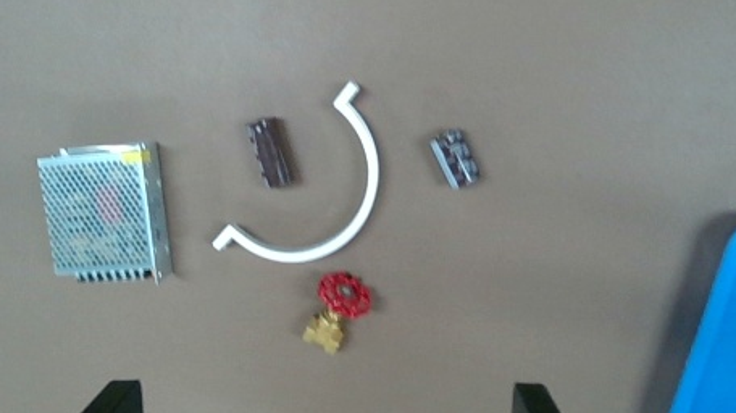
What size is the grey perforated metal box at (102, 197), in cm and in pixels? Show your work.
True size ≈ 12.6 cm
Endpoints: (97, 145), (111, 280)
Apparent size = √((111 - 97)² + (280 - 145)²) = 136 px
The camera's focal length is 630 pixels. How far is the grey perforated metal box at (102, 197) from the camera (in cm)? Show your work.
Distance = focal length · true size / apparent size = 630 · 12.6 / 136 = 58.4 cm
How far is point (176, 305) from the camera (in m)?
0.61
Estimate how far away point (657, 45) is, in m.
0.55
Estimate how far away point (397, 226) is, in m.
0.59
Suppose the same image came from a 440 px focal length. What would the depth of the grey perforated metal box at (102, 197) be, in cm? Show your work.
Distance = focal length · true size / apparent size = 440 · 12.6 / 136 = 40.8 cm
